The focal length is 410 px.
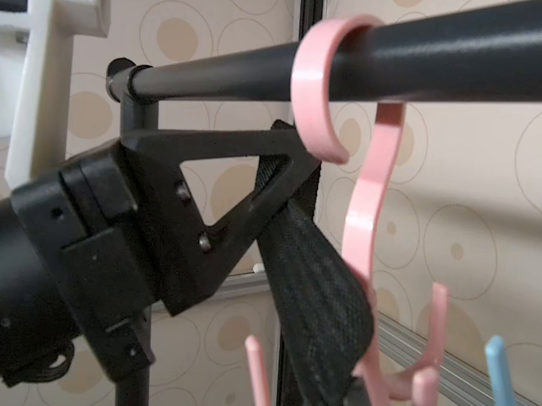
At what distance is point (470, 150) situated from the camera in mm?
428

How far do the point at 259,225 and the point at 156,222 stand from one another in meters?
0.043

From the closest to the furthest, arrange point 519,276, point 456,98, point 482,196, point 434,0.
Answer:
point 456,98 → point 519,276 → point 482,196 → point 434,0

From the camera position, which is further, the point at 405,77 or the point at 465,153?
the point at 465,153

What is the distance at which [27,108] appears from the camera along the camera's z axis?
148 mm

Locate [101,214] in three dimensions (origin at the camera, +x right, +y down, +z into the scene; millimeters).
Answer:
(-50, 3, 135)

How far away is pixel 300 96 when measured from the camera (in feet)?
0.312

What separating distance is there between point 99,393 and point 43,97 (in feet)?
1.976

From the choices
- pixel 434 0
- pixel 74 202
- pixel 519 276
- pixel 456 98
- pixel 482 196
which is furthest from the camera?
pixel 434 0

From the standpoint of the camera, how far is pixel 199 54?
628 millimetres

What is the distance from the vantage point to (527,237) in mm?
375

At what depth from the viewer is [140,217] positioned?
16.1 centimetres

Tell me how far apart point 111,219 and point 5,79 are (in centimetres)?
6.9

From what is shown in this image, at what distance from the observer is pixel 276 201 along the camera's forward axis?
0.186 m

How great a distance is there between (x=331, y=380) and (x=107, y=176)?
0.088m

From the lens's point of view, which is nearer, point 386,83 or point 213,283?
point 386,83

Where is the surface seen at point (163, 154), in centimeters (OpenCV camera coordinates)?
(-3.9, -1.8, 16.1)

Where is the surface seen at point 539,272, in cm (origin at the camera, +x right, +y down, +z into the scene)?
(26.3, 6.4, 36.7)

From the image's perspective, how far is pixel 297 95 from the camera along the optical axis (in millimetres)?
96

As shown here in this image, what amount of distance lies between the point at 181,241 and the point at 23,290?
0.165ft

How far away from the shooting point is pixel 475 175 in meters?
0.424

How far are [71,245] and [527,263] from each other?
40.2 cm

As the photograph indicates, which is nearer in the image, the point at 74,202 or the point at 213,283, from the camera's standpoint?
the point at 74,202
